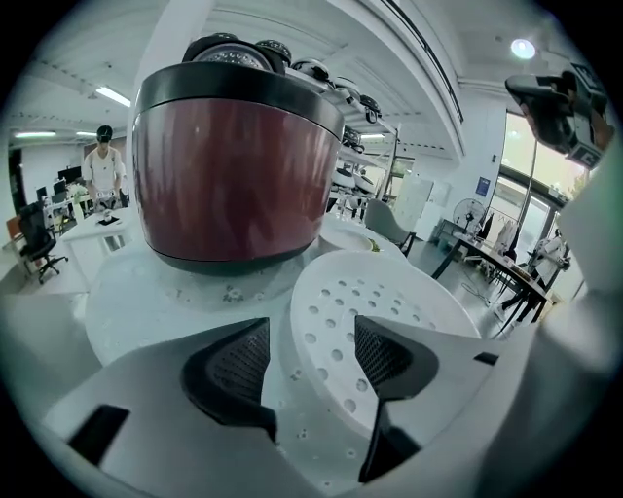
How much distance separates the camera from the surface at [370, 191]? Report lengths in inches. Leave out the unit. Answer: 61.6
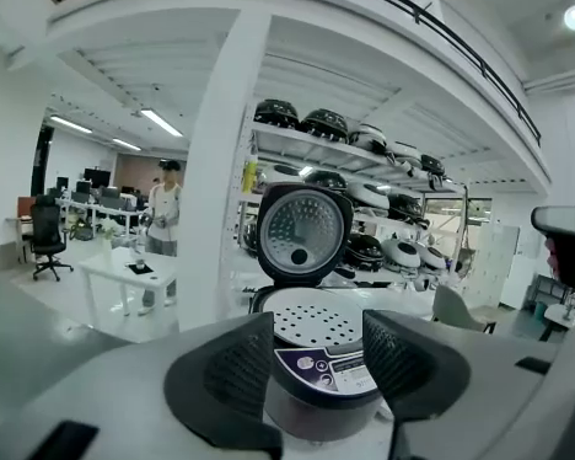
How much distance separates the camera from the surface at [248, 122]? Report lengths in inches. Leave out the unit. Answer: 39.8
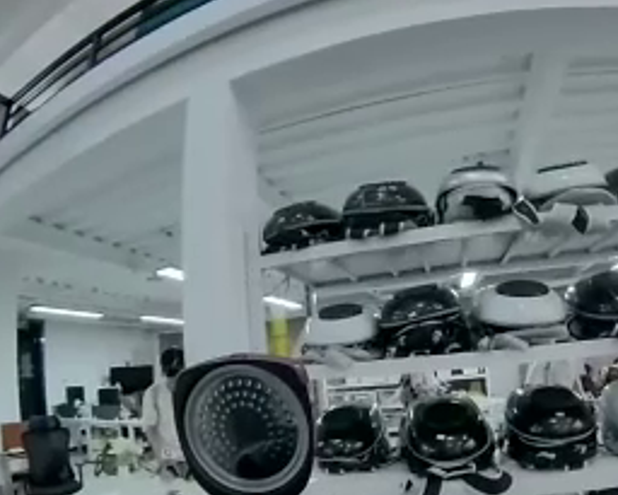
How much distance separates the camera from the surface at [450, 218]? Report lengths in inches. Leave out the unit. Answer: 48.4
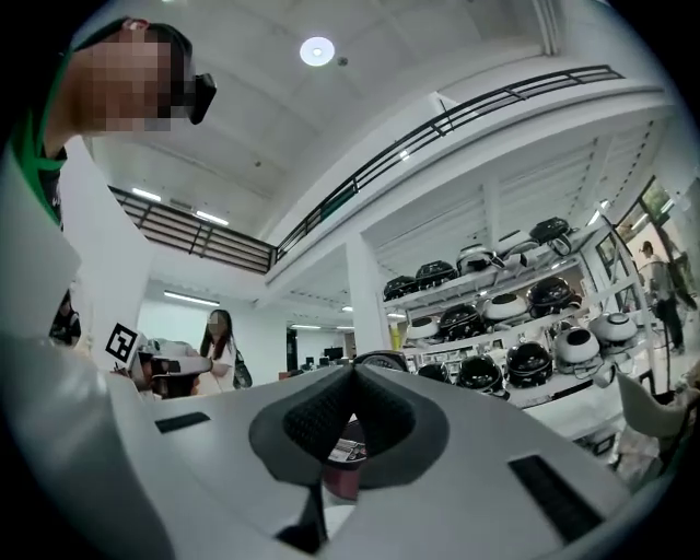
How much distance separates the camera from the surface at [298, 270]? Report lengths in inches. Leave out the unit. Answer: 97.8
